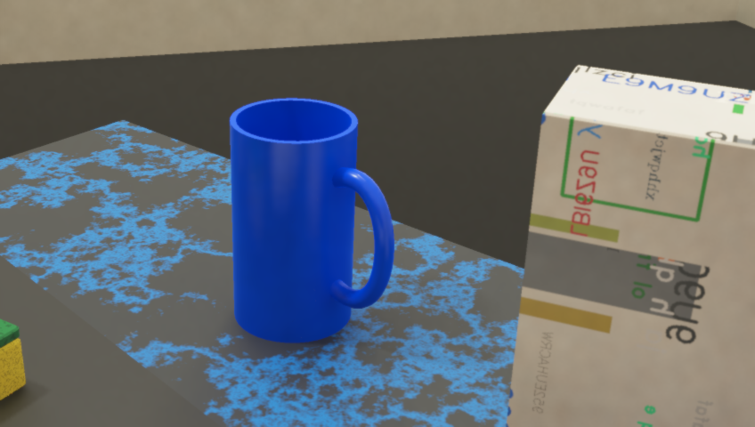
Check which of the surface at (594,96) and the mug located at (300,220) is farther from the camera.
mug located at (300,220)

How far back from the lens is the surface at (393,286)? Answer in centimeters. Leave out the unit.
61.1

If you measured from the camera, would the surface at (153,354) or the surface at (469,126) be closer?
surface at (153,354)

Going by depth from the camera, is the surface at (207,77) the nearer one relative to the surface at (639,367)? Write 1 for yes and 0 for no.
0

